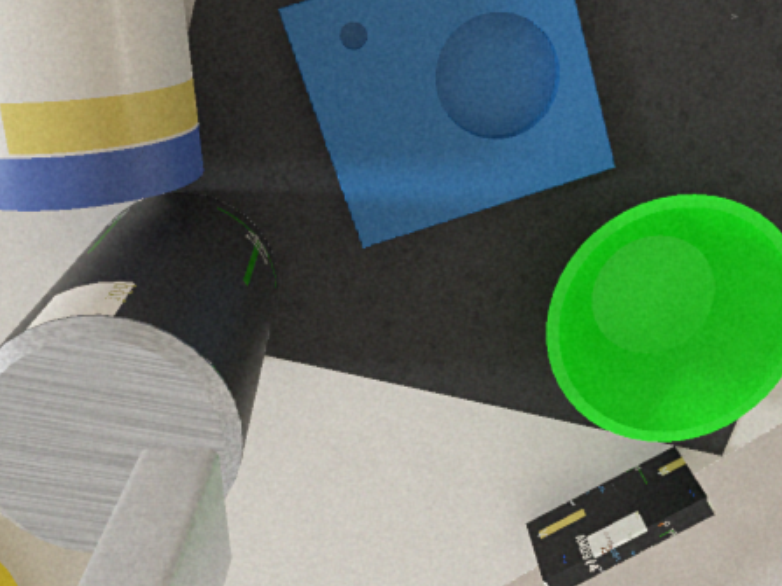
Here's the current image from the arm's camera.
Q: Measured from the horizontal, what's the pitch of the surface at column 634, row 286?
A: 0 degrees.
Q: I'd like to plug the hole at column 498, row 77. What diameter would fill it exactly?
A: 44mm.
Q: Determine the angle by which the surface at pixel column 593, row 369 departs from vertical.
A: 35 degrees.
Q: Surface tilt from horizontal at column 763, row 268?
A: 57 degrees.
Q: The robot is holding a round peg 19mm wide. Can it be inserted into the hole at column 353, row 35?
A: No.
